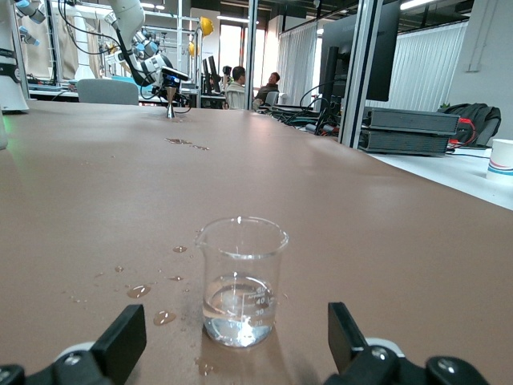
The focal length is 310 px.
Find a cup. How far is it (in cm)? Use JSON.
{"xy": [228, 293], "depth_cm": 17.1}
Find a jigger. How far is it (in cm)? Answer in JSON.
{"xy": [171, 90], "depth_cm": 120.8}
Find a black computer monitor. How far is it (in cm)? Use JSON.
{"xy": [339, 32], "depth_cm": 131.6}
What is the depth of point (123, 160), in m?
0.553
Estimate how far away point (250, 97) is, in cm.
184.2
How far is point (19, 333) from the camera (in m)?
0.174
